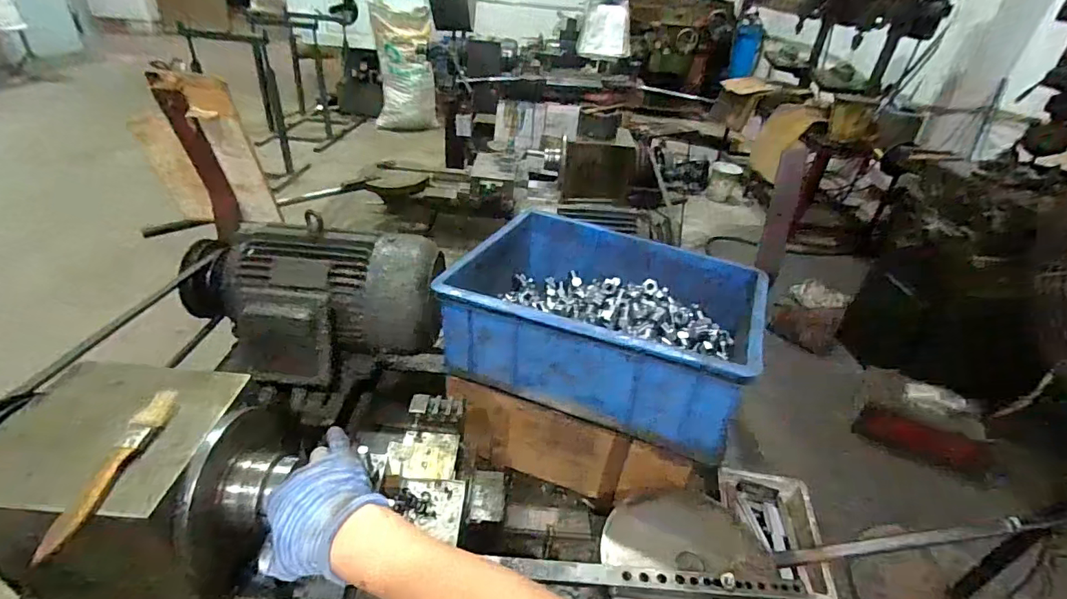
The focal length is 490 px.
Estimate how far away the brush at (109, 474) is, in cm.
39.0
